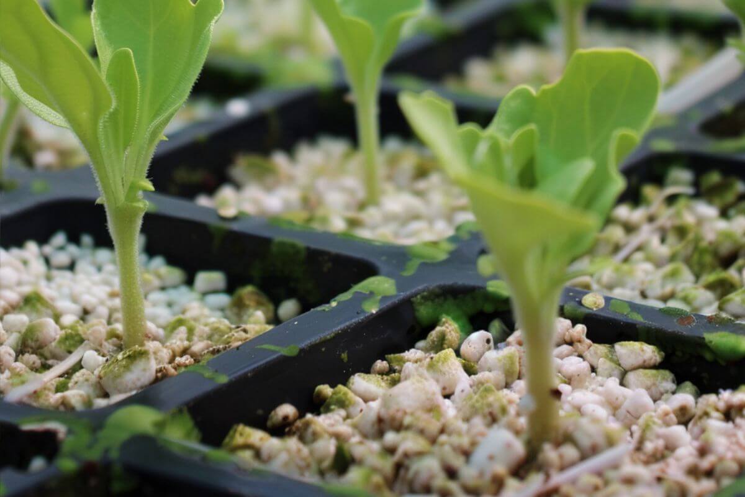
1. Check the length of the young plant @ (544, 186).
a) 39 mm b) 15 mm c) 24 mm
a
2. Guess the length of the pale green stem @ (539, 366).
15 mm
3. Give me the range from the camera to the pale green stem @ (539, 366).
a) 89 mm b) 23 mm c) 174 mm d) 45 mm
c
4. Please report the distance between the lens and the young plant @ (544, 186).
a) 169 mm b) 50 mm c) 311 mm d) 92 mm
a
